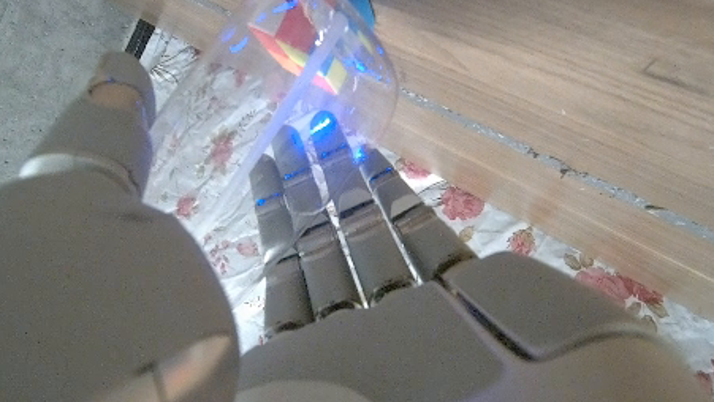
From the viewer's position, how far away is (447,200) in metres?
0.561

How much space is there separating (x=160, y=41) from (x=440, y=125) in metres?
0.700

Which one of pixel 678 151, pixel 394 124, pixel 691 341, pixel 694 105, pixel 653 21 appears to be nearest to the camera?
pixel 653 21

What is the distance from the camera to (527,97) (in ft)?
0.732

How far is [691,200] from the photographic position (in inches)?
9.06

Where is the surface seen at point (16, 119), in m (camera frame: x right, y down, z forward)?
(-0.709, -0.156, 0.691)

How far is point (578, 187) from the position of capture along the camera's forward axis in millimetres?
305

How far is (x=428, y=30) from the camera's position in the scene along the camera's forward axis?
8.43 inches

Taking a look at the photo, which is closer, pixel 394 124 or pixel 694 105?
pixel 694 105

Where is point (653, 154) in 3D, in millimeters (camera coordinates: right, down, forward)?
(158, -22, 208)

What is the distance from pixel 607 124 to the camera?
20.5 cm

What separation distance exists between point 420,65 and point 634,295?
43.8cm

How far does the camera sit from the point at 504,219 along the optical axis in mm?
537

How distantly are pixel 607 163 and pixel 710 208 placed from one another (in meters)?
0.056

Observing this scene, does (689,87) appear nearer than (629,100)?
Yes

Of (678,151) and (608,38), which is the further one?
(678,151)

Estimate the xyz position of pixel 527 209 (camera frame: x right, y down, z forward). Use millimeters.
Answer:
(206, 11, 452)

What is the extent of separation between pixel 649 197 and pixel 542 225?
0.782 ft

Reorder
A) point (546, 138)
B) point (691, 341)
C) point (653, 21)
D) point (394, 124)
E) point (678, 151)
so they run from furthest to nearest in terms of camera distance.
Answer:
point (691, 341) → point (394, 124) → point (546, 138) → point (678, 151) → point (653, 21)

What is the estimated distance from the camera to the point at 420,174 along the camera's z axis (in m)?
0.575

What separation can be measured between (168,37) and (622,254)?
86.3 centimetres

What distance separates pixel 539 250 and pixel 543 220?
0.078 m

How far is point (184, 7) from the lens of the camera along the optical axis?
18.25 inches
